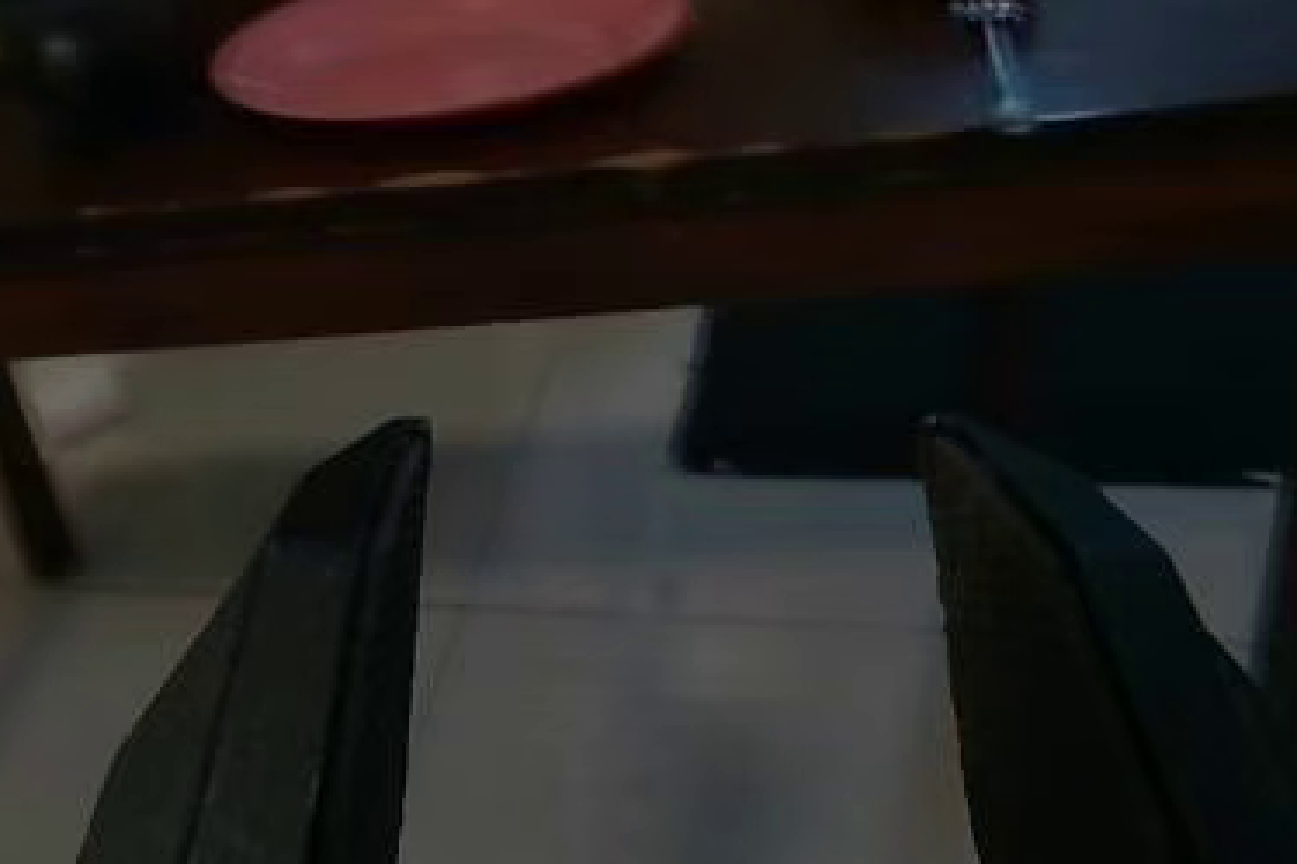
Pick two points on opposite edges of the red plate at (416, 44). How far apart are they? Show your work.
Physical span ~ 20.7 cm
Opposite edges: (211, 67), (690, 14)
Span in pixels = sqrt((690 - 211)**2 + (67 - 14)**2) = 482 px
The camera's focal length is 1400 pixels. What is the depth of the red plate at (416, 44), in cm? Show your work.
Depth = focal length * physical span / span in pixels = 1400 * 20.7 / 482 = 60.1 cm
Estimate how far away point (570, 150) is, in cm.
49.9
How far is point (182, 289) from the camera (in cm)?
52.0
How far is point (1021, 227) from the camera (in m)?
0.483
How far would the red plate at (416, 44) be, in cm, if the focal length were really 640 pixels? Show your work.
Depth = focal length * physical span / span in pixels = 640 * 20.7 / 482 = 27.5 cm
